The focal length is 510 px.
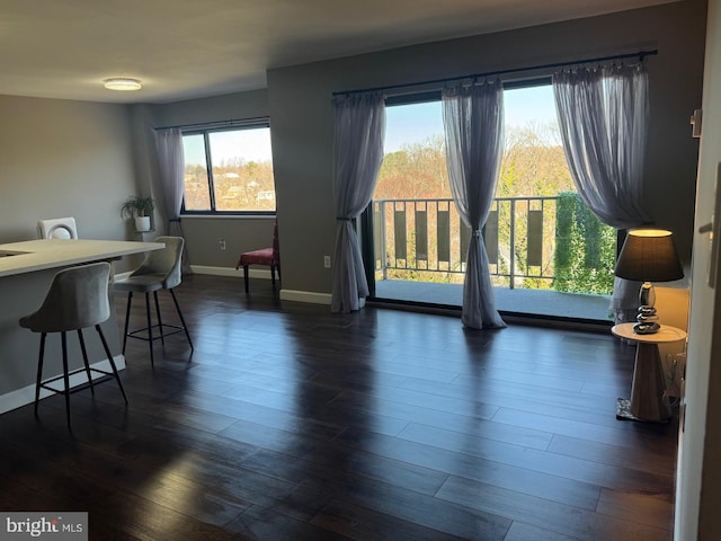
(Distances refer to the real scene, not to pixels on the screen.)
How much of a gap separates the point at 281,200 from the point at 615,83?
3448 millimetres

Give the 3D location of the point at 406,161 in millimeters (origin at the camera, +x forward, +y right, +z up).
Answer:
(5266, 472, 1125)

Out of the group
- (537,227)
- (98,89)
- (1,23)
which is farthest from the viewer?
(98,89)

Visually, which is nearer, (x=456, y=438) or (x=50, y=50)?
(x=456, y=438)

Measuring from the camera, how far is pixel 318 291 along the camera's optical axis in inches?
224

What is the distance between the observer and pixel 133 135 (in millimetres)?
7449

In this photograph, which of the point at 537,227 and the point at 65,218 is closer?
the point at 537,227

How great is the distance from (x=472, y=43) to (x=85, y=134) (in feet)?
17.4

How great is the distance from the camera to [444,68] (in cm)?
455

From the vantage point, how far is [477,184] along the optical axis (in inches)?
176

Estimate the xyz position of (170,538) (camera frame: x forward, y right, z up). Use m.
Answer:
(2.01, -0.75, -1.06)

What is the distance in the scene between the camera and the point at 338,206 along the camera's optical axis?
5266 millimetres

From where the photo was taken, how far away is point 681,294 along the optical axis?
3148 mm

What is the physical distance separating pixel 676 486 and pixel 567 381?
3.99ft

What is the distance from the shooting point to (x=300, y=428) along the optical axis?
2848 millimetres

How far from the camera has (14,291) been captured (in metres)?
3.19

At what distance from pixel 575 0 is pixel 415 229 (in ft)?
8.93

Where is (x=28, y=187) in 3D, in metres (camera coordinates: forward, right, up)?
(6.31, -4.12, 1.03)

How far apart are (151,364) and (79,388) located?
29.2 inches

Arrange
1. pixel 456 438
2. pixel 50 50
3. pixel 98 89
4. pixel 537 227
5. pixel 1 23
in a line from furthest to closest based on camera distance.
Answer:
pixel 98 89, pixel 537 227, pixel 50 50, pixel 1 23, pixel 456 438

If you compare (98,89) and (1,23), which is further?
(98,89)

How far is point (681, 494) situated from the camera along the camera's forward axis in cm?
168

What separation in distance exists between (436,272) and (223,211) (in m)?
3.45
